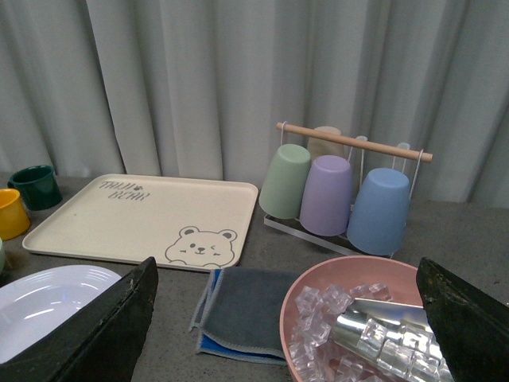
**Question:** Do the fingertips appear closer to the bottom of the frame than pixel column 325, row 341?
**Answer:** No.

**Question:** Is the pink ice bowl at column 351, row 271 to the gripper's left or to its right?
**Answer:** Right.

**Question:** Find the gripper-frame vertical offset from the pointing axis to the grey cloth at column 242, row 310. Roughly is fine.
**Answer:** 27 cm down.

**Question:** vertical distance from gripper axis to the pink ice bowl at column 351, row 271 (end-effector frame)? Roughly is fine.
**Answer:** 20 cm down.

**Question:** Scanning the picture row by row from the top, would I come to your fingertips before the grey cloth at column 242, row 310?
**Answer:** Yes.

